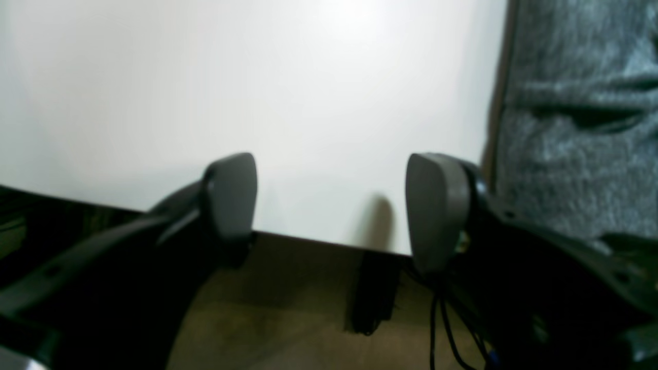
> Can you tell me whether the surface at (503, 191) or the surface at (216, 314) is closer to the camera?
The surface at (503, 191).
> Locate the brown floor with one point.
(288, 308)
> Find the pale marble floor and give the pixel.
Not in the image.
